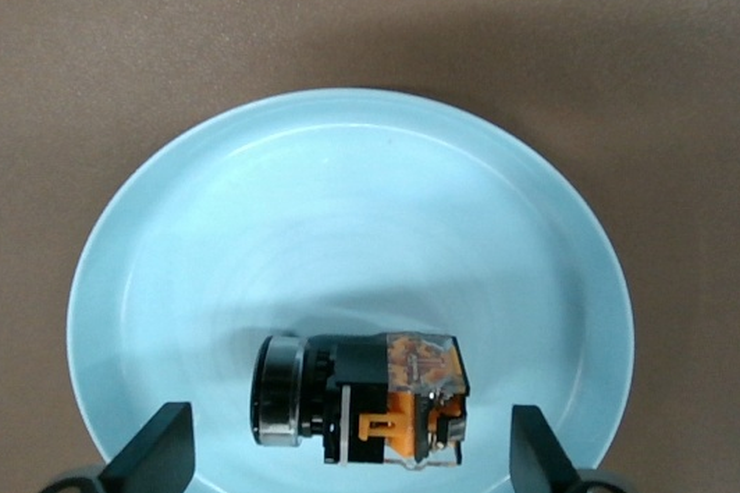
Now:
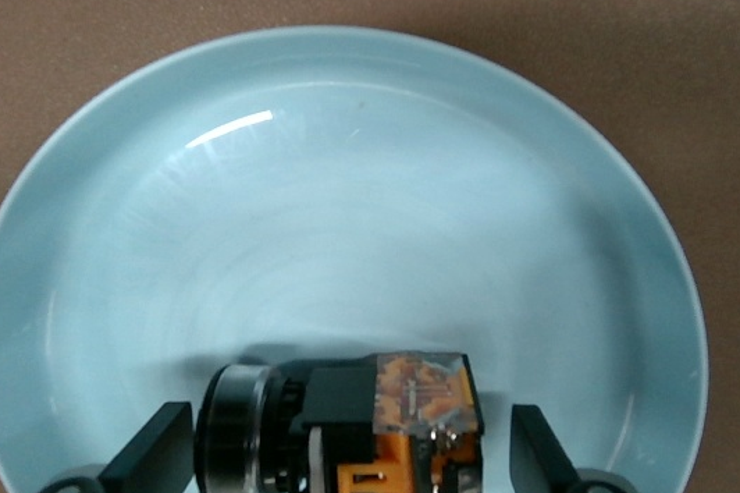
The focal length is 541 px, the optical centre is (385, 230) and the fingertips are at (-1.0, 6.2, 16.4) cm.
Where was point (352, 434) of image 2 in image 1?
[372, 391]
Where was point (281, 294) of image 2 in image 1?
[314, 282]
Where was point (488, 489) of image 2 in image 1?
[469, 436]
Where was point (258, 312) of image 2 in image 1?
[295, 295]
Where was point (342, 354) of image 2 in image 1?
[359, 330]
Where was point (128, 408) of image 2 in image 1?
[179, 369]
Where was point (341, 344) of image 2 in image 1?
[358, 323]
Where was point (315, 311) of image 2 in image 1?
[339, 296]
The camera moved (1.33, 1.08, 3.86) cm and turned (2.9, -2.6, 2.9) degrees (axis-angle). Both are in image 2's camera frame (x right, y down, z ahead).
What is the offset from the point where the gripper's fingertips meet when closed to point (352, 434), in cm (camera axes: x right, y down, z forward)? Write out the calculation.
Same point in image 1: (372, 391)
Lens distortion: small
Corrected for the turn = (372, 391) rotated by (-2.9, 2.6, -2.9) degrees = (406, 421)
Shift in x = 406 - 352 = 54 px
Pixels from centre = 406 - 385 = 21 px
Depth = (focal length * move right - pixels from centre * move ahead) / shift = (541 * 1.33 - 21 * 3.86) / 54 = (719.53 - 81.06) / 54 = 638.47 / 54 = 11.8 cm
Right of the camera = (x - centre x) * depth / focal length = (352 - 385) * 11.8 / 541 = -0.7 cm
Down from the camera = (y - centre y) * depth / focal length = (434 - 230) * 11.8 / 541 = 4.4 cm
Offset = (right, down, depth) - fingertips = (-0.7, 4.4, 11.8) - (-1.0, 6.2, 16.4) = (0.3, -1.8, -4.6) cm
Between the fingers? no
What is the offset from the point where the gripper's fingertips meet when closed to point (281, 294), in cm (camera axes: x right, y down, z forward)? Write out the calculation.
Same point in image 1: (314, 282)
Lens distortion: small
Corrected for the turn = (314, 282) rotated by (-2.9, 2.6, -2.9) degrees = (342, 312)
Shift in x = 342 - 281 = 61 px
Pixels from centre = 342 - 385 = -43 px
Depth = (focal length * move right - pixels from centre * move ahead) / shift = (541 * 1.33 - (-43) * 3.86) / 61 = (719.53 - (-165.98)) / 61 = 885.51 / 61 = 14.5 cm
Right of the camera = (x - centre x) * depth / focal length = (281 - 385) * 14.5 / 541 = -2.8 cm
Down from the camera = (y - centre y) * depth / focal length = (294 - 230) * 14.5 / 541 = 1.7 cm
Offset = (right, down, depth) - fingertips = (-2.8, 1.7, 14.5) - (-1.0, 6.2, 16.4) = (-1.8, -4.5, -1.9) cm
Between the fingers? no
